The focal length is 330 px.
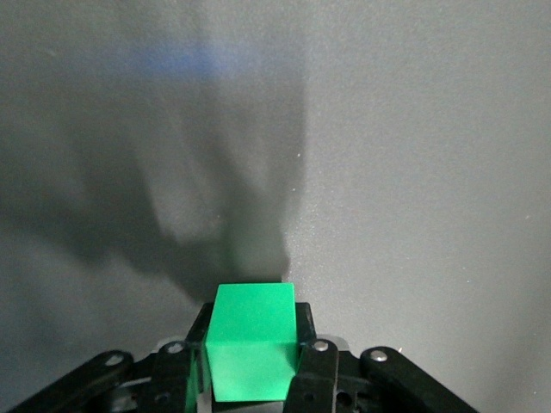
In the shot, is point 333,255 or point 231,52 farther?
point 333,255

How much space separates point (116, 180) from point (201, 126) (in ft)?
0.136

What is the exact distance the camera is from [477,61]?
0.140 meters

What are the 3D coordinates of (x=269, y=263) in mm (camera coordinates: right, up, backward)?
(-5, -27, -169)

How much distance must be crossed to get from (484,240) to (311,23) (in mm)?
153

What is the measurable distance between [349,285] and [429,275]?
0.050m

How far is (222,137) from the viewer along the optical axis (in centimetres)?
13.5

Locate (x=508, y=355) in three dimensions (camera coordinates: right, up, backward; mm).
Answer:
(177, -112, -254)

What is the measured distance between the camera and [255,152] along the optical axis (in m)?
0.140

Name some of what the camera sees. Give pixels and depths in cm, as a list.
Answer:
- green cube (250, 339): 12.7 cm

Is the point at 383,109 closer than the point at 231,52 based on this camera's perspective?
No

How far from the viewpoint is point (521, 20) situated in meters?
0.135

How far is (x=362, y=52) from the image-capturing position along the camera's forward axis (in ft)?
0.425

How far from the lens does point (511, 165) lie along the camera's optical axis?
0.169 meters

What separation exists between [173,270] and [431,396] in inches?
4.66

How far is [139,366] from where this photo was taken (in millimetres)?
114

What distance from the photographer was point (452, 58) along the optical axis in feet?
0.450

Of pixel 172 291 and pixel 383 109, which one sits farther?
pixel 172 291
